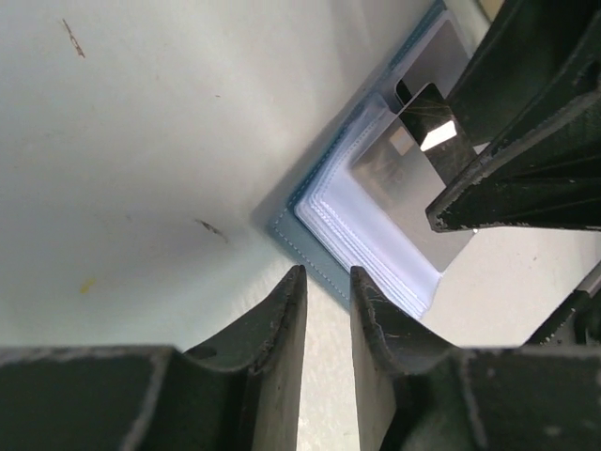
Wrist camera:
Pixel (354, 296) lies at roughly 4.7 in from the camera.
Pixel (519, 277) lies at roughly 10.9 in from the camera.
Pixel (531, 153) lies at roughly 5.2 in from the camera.
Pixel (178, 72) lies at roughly 5.6 in from the camera.
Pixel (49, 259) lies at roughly 4.9 in from the camera.
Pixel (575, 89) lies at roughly 4.3 in from the camera.
